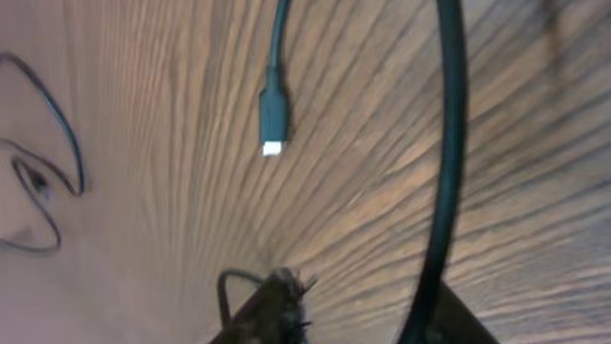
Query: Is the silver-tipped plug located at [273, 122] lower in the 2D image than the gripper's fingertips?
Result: no
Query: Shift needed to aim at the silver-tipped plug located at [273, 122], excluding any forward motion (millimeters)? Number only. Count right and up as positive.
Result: -39, 5
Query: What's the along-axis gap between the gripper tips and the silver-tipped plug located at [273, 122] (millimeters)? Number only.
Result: 91
